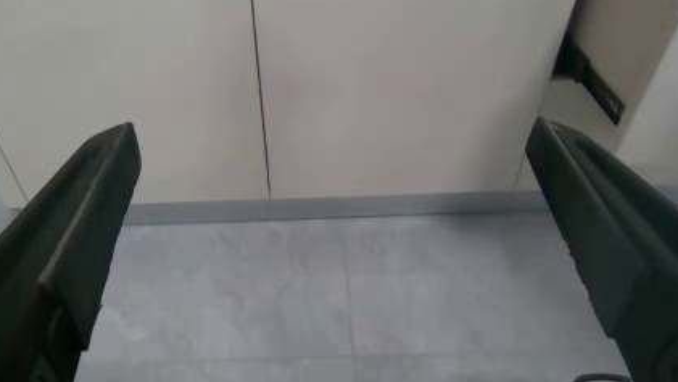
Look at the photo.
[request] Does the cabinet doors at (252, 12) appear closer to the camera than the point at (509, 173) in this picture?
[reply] yes
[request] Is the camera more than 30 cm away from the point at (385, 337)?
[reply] yes
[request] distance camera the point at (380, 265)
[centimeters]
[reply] approx. 92.3 cm
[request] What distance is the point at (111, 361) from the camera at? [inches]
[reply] approx. 29.8 in
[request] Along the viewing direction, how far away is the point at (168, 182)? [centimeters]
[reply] approx. 82.9 cm
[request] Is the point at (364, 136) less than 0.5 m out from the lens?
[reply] no
